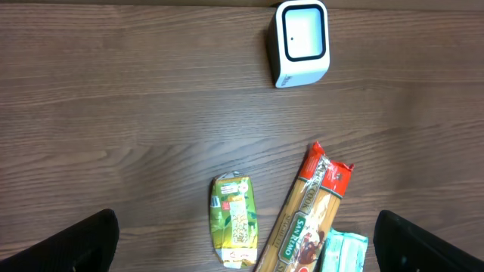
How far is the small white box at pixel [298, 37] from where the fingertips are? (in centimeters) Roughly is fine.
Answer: 36 centimeters
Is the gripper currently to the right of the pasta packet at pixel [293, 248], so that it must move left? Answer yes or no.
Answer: no
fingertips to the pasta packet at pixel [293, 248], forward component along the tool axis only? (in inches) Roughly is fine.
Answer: 8 inches
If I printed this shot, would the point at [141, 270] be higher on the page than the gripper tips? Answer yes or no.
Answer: no
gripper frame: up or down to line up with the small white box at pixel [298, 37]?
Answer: up
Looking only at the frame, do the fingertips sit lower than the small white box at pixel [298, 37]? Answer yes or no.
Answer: yes
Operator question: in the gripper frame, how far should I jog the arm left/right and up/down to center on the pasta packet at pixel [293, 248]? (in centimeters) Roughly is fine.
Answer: 8 centimeters to the right / 25 centimeters down
